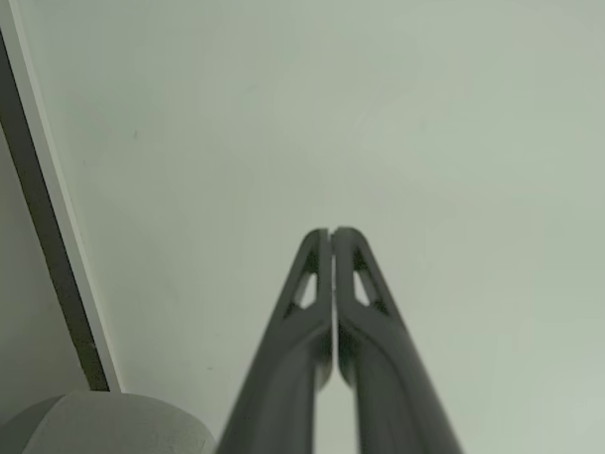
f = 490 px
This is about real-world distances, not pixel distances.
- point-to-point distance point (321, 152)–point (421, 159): 14.6 centimetres
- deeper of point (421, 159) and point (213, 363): Point (213, 363)
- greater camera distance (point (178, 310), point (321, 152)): Point (178, 310)
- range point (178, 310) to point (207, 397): 23.3 centimetres
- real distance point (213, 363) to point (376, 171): 50.4 centimetres
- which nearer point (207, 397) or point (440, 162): Point (440, 162)
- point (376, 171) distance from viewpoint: 70.8 centimetres
